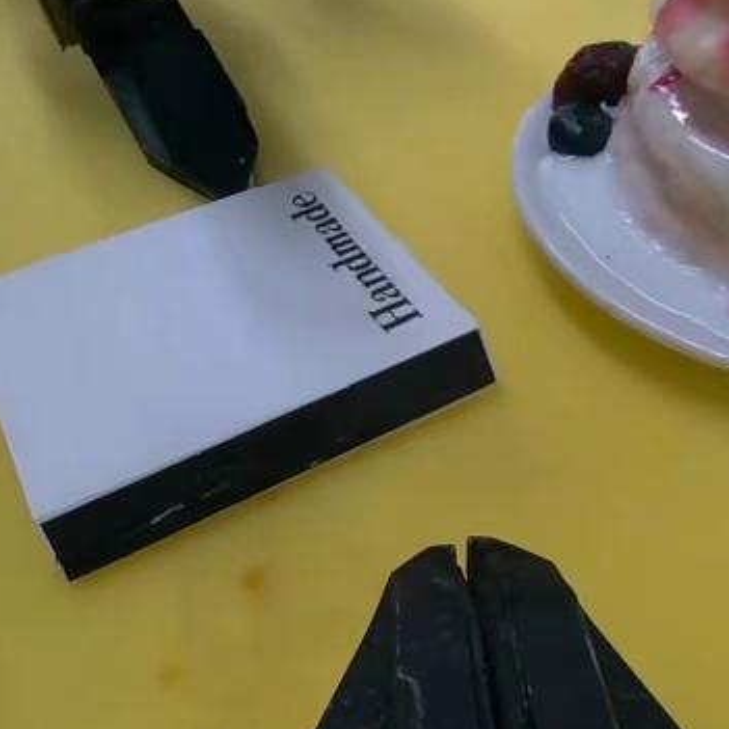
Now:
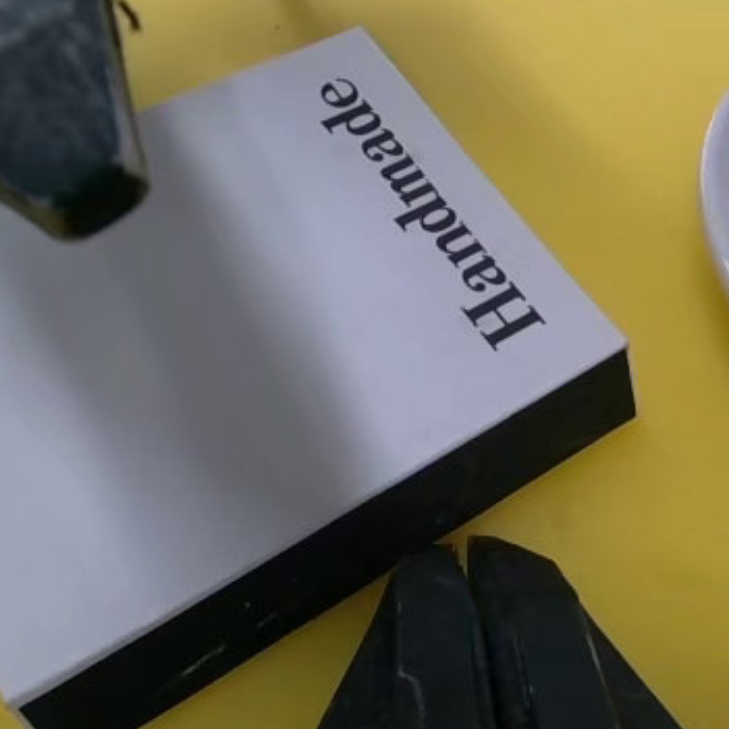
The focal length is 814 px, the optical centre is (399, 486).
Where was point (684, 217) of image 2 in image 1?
[511, 181]
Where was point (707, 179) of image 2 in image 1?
[515, 151]
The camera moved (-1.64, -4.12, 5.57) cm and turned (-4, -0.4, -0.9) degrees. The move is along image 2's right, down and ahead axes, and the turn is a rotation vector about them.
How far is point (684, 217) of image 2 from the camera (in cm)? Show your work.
In image 1: (511, 181)
Lens distortion: small
Without the rotation = (511, 181) rotated by (4, 0.4, 0.9) degrees = (526, 116)
Disparity in x = 526 − 684 = -158 px
Pixels from centre = 526 − 399 = 127 px
Depth = (focal length × move right − pixels from centre × move ahead) ÷ disparity = (814 × (-1.64) − 127 × 5.57) ÷ (-158) = (-1334.96 − 707.39) ÷ (-158) = -2042.35 ÷ (-158) = 12.9 cm
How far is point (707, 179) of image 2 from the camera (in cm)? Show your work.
In image 1: (515, 151)
Lens distortion: small
Without the rotation = (515, 151) rotated by (4, 0.4, 0.9) degrees = (531, 84)
Disparity in x = 531 − 707 = -176 px
Pixels from centre = 531 − 399 = 132 px
Depth = (focal length × move right − pixels from centre × move ahead) ÷ disparity = (814 × (-1.64) − 132 × 5.57) ÷ (-176) = (-1334.96 − 735.24) ÷ (-176) = -2070.2 ÷ (-176) = 11.8 cm
